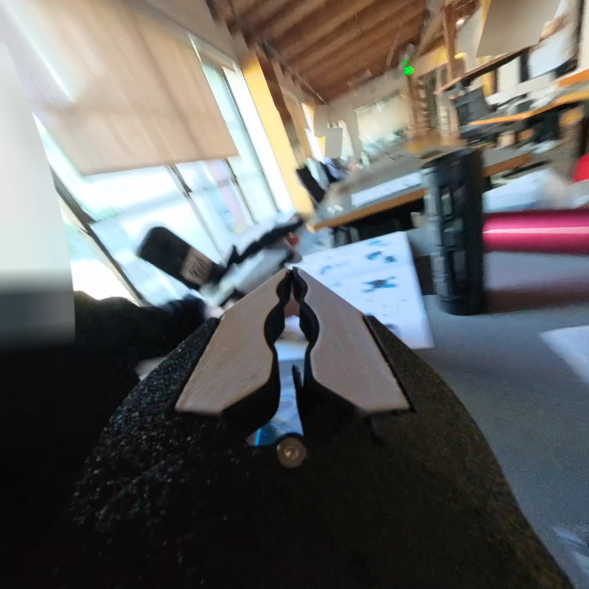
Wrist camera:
Camera distance of point (564, 69)? Give it in inches. Tell me briefly.
Answer:
104.2 inches.
Camera distance of point (551, 390)? Give it in inches. Tell me briefly.
Answer:
8.0 inches.
Camera distance of point (384, 258)? Give it in inches. Tell me briefly.
Answer:
19.2 inches.
Camera distance of point (575, 55)? Give it in inches. Tell me briefly.
Answer:
136.0 inches.
